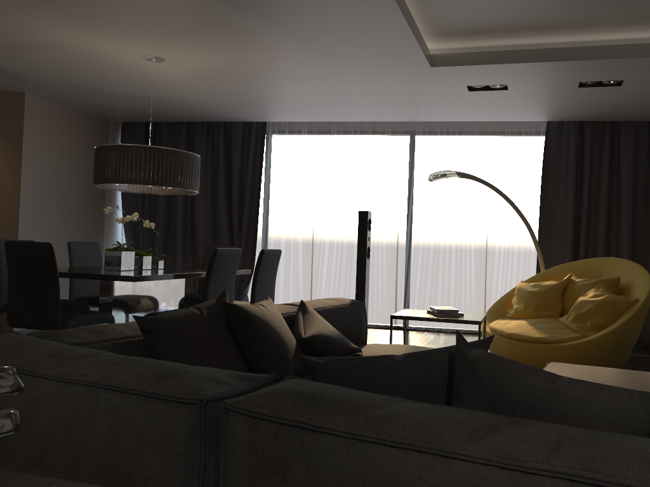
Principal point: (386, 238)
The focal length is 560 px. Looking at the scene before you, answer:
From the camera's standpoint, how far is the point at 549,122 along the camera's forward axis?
6411 mm

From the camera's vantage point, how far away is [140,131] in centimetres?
733

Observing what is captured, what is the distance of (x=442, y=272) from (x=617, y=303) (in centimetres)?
290

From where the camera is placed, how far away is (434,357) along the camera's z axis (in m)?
1.35

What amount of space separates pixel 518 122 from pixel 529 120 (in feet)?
1.82

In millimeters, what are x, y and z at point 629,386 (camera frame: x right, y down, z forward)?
(1064, 652, 2448)

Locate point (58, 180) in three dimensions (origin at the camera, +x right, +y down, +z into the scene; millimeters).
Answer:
(-3725, -654, 6336)

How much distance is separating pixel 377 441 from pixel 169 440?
0.48 metres

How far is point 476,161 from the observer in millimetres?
6844

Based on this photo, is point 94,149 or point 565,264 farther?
point 94,149

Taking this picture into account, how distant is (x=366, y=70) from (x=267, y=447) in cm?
407

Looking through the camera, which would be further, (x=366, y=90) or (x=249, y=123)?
(x=249, y=123)

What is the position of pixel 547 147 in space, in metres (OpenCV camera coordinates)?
(1.85, -1.04, 6.40)

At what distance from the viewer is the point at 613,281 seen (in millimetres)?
4616

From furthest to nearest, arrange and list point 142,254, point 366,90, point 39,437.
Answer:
point 366,90
point 142,254
point 39,437

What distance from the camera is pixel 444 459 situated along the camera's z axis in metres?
0.94

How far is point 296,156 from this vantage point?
7.24m

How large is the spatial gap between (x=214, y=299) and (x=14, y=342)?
81cm

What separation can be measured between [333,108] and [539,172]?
103 inches

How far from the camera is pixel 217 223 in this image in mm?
7154

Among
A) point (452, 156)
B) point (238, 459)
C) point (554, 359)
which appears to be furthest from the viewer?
point (452, 156)

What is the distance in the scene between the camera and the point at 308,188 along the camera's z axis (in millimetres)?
7199

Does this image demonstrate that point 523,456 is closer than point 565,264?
Yes
